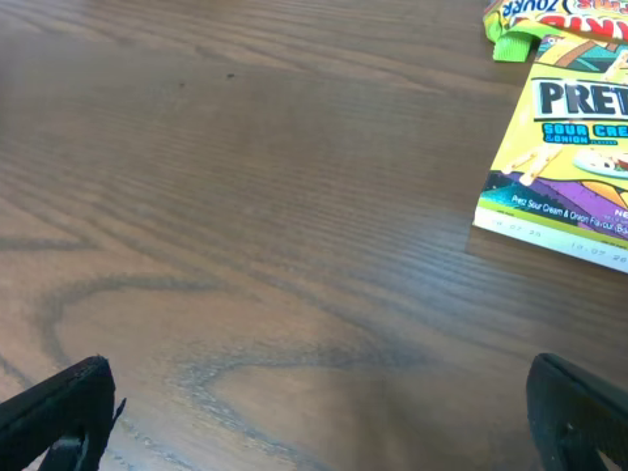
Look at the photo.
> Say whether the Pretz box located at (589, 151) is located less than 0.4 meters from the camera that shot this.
yes
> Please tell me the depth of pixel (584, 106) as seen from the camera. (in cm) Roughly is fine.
22 centimeters
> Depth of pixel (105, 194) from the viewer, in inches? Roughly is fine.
10 inches
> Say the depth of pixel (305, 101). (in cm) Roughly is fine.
29 centimeters
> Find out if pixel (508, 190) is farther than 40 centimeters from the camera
no
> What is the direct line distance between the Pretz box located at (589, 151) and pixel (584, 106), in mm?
31 millimeters
